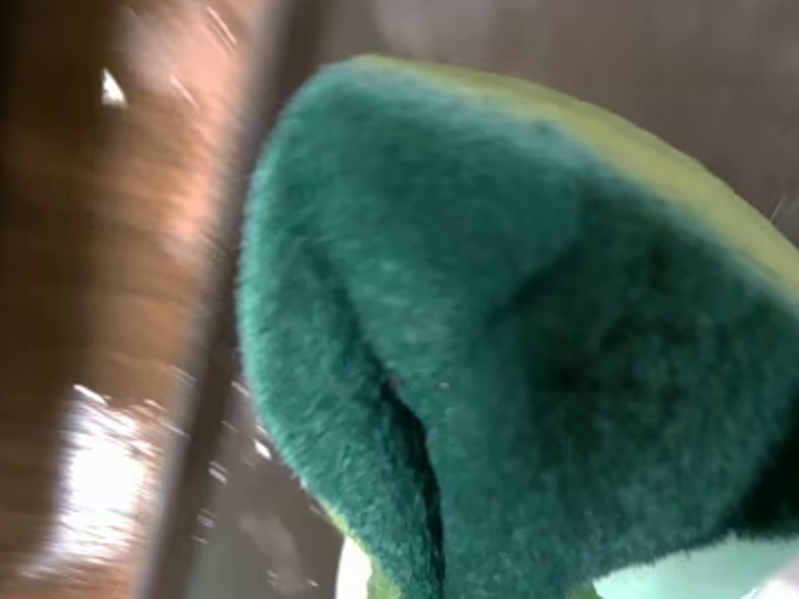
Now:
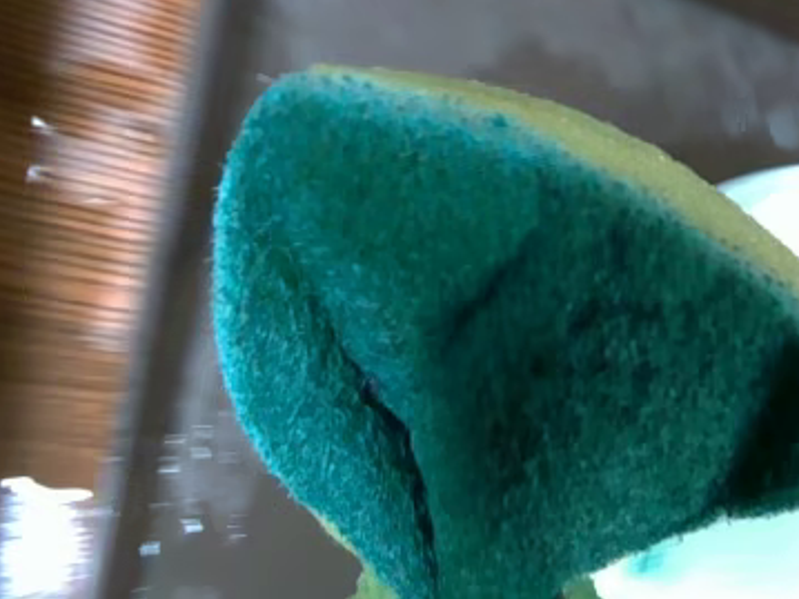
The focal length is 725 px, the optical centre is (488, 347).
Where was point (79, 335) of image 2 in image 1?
[154, 241]
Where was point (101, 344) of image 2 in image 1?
[175, 252]
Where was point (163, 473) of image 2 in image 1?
[236, 389]
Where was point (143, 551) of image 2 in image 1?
[212, 472]
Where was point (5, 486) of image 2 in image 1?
[78, 391]
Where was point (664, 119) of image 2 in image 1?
out of view
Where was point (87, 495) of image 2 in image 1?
[159, 409]
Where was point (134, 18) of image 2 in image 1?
out of view
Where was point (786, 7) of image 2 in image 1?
out of view
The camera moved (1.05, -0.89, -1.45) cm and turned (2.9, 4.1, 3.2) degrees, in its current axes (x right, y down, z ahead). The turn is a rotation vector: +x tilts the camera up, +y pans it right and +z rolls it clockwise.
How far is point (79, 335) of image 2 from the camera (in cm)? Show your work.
Same point in image 1: (154, 241)
Lens distortion: small
Without the rotation = (154, 241) rotated by (-2.9, -4.1, -3.2) degrees = (86, 296)
Parallax in y = 296 - 335 = -39 px
Pixels from centre = 296 - 347 = -51 px
Depth = (focal length * move down - pixels from centre * move ahead) / parallax = (725 * (-0.89) - (-51) * (-1.45)) / (-39) = (-645.25 - 73.95) / (-39) = -719.2 / (-39) = 18.4 cm
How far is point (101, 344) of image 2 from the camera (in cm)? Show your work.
Same point in image 1: (175, 252)
Lens distortion: small
Without the rotation = (175, 252) rotated by (-2.9, -4.1, -3.2) degrees = (109, 306)
Parallax in y = 306 - 344 = -38 px
Pixels from centre = 306 - 347 = -41 px
Depth = (focal length * move down - pixels from centre * move ahead) / parallax = (725 * (-0.89) - (-41) * (-1.45)) / (-38) = (-645.25 - 59.45) / (-38) = -704.7 / (-38) = 18.5 cm
